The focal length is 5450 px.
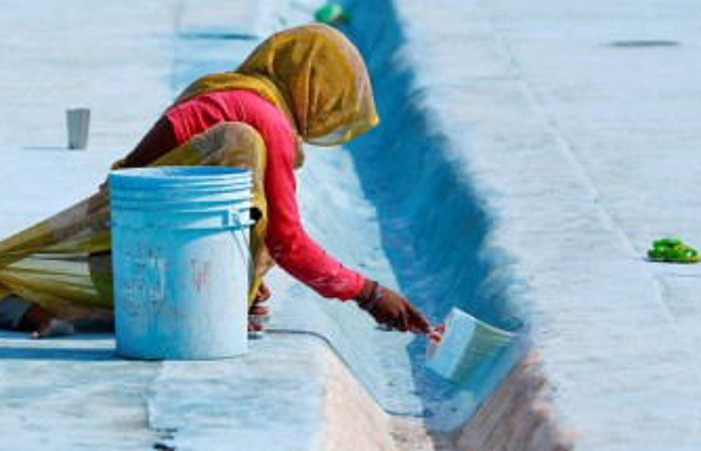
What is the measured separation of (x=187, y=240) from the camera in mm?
14247

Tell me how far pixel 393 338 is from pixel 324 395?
4.98m

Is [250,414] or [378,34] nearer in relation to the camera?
[250,414]

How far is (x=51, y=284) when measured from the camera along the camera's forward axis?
1524cm

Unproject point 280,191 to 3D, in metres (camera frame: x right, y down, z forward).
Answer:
(-0.19, -0.09, 14.93)

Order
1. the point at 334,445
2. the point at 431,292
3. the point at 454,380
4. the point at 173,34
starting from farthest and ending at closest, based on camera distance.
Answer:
the point at 173,34
the point at 431,292
the point at 454,380
the point at 334,445

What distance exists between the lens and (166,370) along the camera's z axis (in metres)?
14.1

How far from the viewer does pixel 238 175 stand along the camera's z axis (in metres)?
14.3

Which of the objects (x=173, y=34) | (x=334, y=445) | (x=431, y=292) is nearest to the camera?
(x=334, y=445)

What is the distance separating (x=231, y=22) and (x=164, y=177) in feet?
46.4

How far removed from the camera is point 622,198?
19902 millimetres

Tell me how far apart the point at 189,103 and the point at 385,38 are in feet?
47.9

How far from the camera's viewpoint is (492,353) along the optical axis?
632 inches

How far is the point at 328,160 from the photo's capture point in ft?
80.5

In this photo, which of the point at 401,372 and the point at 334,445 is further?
the point at 401,372

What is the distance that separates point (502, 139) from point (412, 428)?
6511mm

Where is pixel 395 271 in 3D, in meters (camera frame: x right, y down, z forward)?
(0.17, 0.18, 20.80)

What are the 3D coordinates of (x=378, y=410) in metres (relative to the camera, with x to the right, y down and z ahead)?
(0.08, 0.53, 15.56)

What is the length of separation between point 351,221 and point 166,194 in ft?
27.2

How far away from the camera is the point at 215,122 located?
15.0m

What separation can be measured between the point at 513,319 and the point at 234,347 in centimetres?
199

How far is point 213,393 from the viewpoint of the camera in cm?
1359

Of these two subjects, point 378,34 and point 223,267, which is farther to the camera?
point 378,34
